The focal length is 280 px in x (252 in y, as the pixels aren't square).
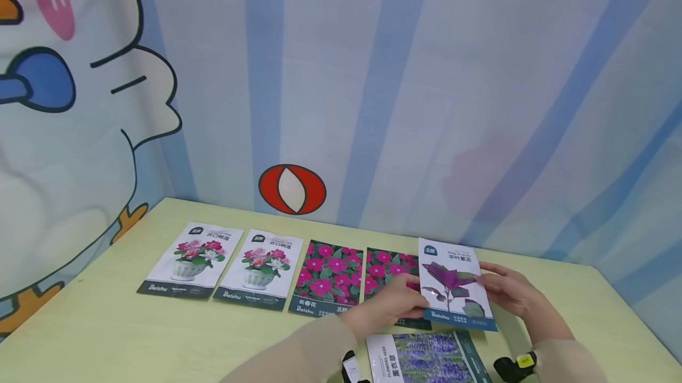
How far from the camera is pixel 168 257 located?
18.85 inches

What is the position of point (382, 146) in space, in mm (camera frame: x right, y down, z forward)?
(73, -91, 496)

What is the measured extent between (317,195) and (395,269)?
228mm

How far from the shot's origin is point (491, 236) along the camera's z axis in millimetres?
614

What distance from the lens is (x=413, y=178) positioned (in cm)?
53.3

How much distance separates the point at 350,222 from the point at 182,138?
38.8 cm

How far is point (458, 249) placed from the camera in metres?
0.540

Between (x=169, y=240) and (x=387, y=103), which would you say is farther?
(x=169, y=240)

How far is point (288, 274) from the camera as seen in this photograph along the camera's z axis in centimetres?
49.0

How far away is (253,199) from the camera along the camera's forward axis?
1.957 ft

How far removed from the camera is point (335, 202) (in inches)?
23.27

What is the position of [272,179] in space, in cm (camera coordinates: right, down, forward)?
(-14.2, -2.8, 56.4)

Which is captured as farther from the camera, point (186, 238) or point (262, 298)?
point (186, 238)

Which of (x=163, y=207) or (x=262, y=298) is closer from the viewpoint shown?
(x=262, y=298)

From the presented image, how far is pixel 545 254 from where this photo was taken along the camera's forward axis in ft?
2.066

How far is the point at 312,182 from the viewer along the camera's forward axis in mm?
562

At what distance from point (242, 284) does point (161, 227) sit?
8.86 inches

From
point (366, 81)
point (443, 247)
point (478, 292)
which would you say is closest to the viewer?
point (366, 81)

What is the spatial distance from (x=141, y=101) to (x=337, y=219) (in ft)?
1.447

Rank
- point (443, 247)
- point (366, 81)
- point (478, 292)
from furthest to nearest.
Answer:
point (443, 247)
point (478, 292)
point (366, 81)

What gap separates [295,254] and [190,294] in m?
0.185

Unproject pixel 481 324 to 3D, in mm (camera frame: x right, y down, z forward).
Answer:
(219, 231, 432)

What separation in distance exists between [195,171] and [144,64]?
222 millimetres
